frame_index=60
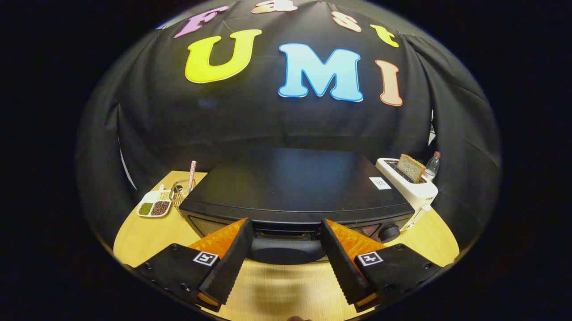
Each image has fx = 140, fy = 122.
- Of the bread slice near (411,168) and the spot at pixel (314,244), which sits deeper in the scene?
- The bread slice near (411,168).
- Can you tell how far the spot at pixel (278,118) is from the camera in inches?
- 20.7in.
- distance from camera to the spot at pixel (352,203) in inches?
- 6.3in.
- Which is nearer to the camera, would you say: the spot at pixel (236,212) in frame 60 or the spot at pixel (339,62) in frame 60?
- The spot at pixel (236,212) in frame 60.
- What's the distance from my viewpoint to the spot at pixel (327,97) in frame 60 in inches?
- 20.0in.
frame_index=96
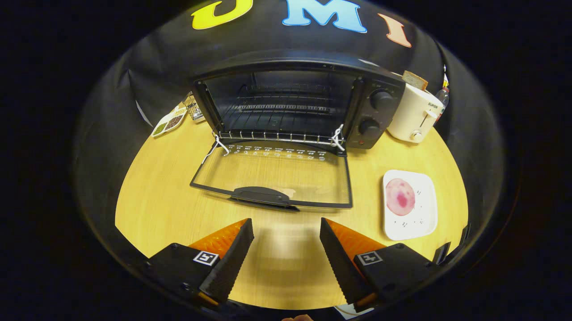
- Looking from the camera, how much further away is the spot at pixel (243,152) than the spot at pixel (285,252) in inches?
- 5.4in.
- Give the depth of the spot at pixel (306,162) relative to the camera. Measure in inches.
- 11.1in.
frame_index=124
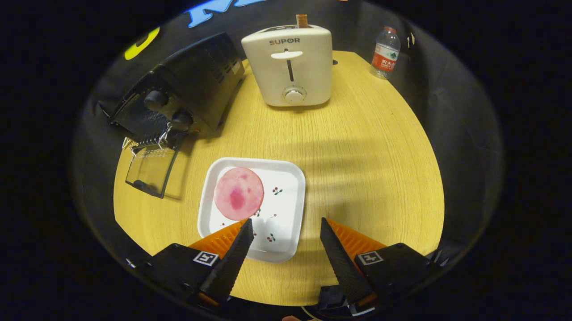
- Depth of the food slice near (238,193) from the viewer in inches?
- 7.4in.
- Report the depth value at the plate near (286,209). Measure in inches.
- 6.8in.
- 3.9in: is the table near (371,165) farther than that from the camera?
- Yes.
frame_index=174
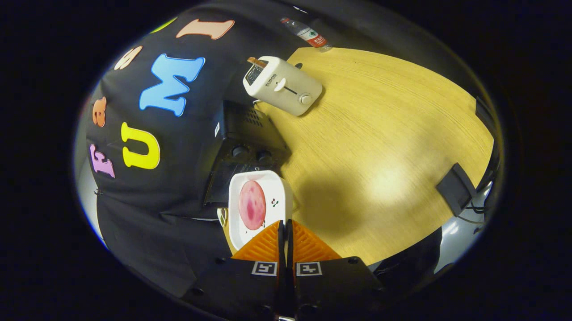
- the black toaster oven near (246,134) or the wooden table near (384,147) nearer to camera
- The wooden table.
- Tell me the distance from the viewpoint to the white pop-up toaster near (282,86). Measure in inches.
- 10.7in.
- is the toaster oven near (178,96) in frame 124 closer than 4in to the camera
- No.
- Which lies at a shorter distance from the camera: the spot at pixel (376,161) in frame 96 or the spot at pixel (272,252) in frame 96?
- The spot at pixel (272,252) in frame 96.
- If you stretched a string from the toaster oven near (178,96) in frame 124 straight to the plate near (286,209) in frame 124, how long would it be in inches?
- 9.7in.
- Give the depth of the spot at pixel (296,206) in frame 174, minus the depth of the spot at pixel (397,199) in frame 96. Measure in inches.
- 5.8in.
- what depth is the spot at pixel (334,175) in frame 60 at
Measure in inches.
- 8.8in.
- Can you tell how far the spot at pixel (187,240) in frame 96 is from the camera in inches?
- 6.4in.
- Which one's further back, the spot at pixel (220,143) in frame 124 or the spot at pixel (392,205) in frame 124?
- The spot at pixel (220,143) in frame 124.
